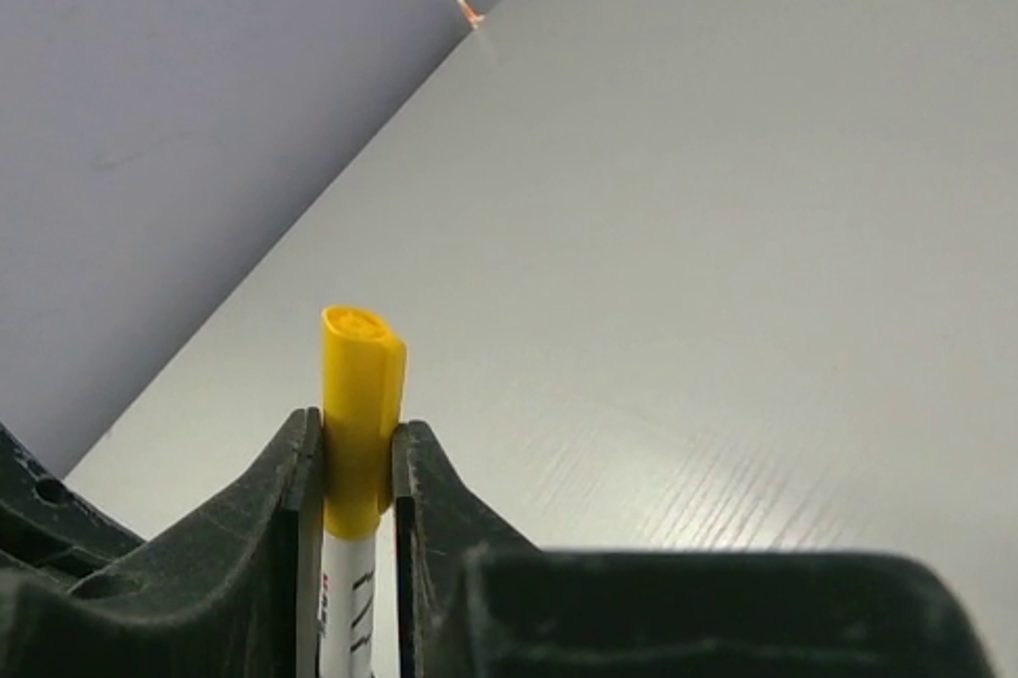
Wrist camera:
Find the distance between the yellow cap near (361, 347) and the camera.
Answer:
14.0 centimetres
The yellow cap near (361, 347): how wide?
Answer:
1.3 centimetres
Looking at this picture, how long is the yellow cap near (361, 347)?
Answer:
4.3 centimetres
